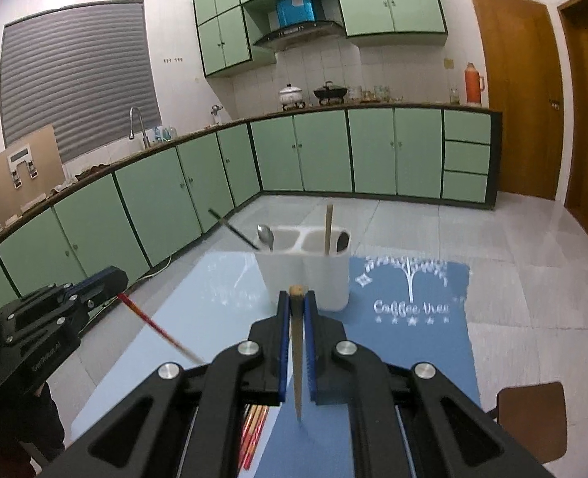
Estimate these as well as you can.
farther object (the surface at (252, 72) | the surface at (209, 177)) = the surface at (252, 72)
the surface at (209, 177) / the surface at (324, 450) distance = 6.3 feet
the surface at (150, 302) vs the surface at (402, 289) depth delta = 2.8 feet
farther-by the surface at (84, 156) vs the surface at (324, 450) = 3.7 feet
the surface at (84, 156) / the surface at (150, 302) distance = 4.0 feet
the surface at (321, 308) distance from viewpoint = 1.4 feet
